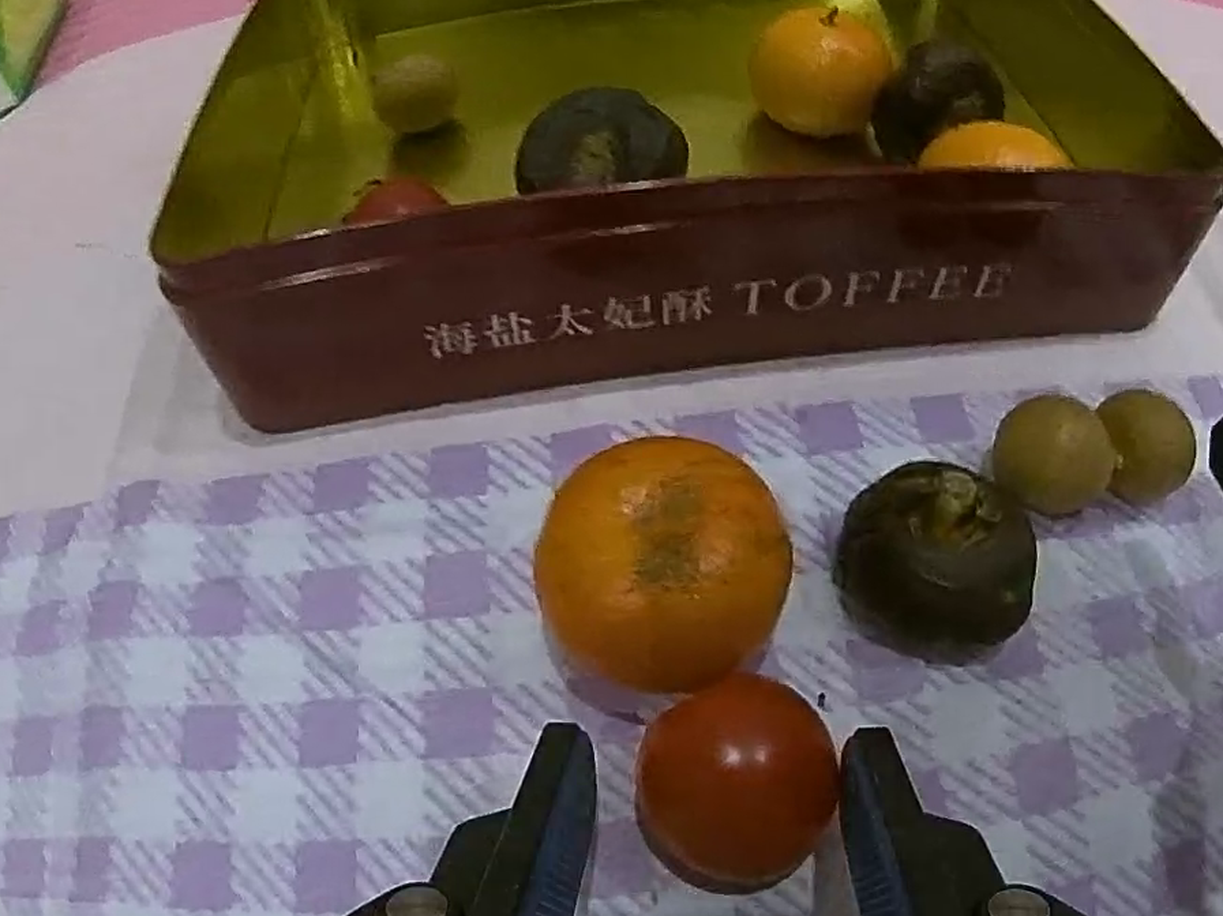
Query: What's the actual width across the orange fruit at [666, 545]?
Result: Roughly 0.039 m
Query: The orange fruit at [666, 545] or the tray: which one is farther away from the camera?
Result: The tray
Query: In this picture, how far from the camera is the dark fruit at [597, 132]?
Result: Roughly 0.175 m
